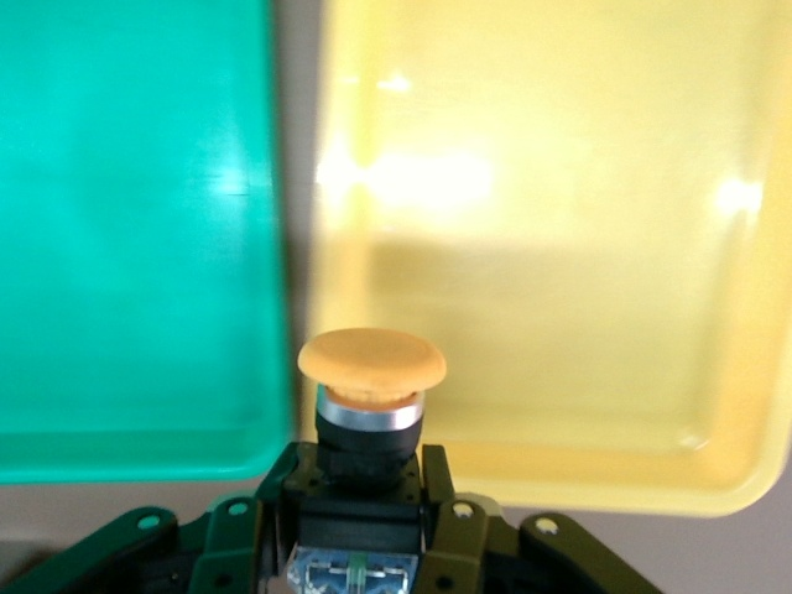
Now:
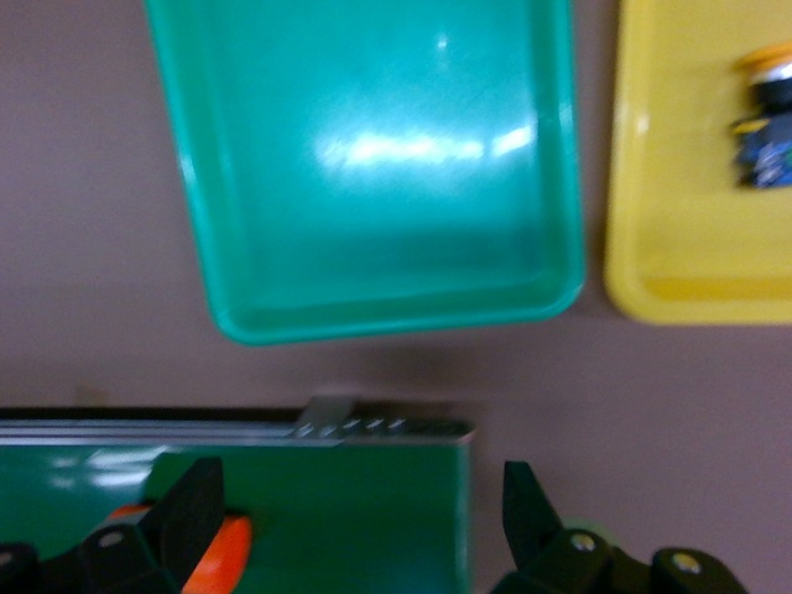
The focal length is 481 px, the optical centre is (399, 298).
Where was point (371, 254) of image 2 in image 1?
[64, 380]
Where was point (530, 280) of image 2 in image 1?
[247, 427]
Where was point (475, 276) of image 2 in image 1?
[186, 416]
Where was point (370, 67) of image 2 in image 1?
[66, 169]
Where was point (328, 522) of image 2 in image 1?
out of view
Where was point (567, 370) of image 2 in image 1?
hidden
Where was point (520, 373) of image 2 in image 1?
hidden
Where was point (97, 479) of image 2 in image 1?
out of view
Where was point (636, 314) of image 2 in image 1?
hidden
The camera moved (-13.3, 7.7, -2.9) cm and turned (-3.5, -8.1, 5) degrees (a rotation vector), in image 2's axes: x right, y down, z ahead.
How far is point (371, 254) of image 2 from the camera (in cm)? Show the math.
In image 1: (64, 380)
Lens distortion: small
Without the rotation = (64, 380) rotated by (3.5, 8.1, -5) degrees = (165, 368)
Parallax in x = 165 − 371 = -206 px
Pixels from centre = 165 − 399 = -234 px
Depth = (focal length × move right − pixels from centre × move ahead) ÷ parallax = (481 × (-13.3) − (-234) × (-2.9)) ÷ (-206) = (-6397.3 − 678.6) ÷ (-206) = -7075.9 ÷ (-206) = 34.3 cm
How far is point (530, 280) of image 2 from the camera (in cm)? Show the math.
In image 1: (247, 427)
Lens distortion: small
Without the rotation = (247, 427) rotated by (3.5, 8.1, -5) degrees = (331, 402)
Parallax in x = 331 − 530 = -199 px
Pixels from centre = 331 − 399 = -68 px
Depth = (focal length × move right − pixels from centre × move ahead) ÷ parallax = (481 × (-13.3) − (-68) × (-2.9)) ÷ (-199) = (-6397.3 − 197.2) ÷ (-199) = -6594.5 ÷ (-199) = 33.1 cm
